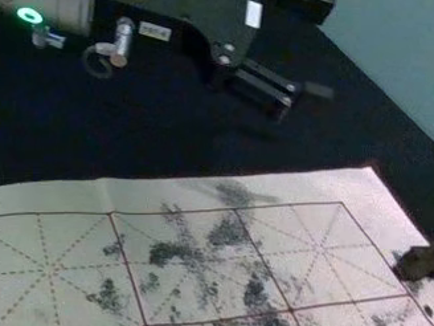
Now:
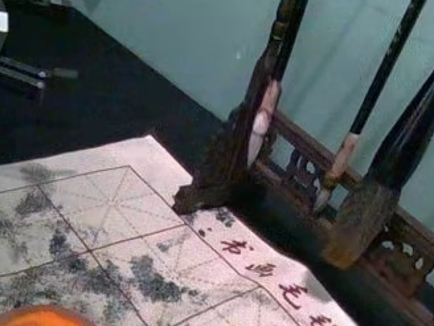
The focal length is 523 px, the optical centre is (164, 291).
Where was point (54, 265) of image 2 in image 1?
[248, 322]
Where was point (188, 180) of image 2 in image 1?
[415, 236]
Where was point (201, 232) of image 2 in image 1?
[428, 310]
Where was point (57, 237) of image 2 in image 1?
[253, 284]
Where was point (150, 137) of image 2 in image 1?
[369, 169]
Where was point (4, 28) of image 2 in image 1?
[255, 23]
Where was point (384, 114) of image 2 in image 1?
out of view
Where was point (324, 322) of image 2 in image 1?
out of view
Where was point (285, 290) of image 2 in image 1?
out of view
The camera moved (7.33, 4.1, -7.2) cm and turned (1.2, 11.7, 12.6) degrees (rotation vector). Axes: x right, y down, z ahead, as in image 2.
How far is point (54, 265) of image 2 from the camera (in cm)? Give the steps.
Match in image 1: (248, 322)
Lens distortion: small
Corrected for the turn = (248, 322) rotated by (-1.2, -11.7, -12.6) degrees = (147, 325)
Disparity in x = 147 - 54 = 93 px
Pixels from centre = 147 - 164 = -17 px
Depth = (focal length * move right - pixels from centre * move ahead) / disparity = (523 * 7.33 - (-17) * (-7.2)) / 93 = (3833.59 - 122.4) / 93 = 3711.19 / 93 = 39.9 cm
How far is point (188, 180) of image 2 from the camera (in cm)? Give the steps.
Match in image 1: (415, 236)
Lens distortion: small
Corrected for the turn = (415, 236) rotated by (-1.2, -11.7, -12.6) degrees = (279, 212)
Disparity in x = 279 - 188 = 91 px
Pixels from centre = 279 - 164 = 115 px
Depth = (focal length * move right - pixels from centre * move ahead) / disparity = (523 * 7.33 - 115 * (-7.2)) / 91 = (3833.59 - (-828)) / 91 = 4661.59 / 91 = 51.2 cm
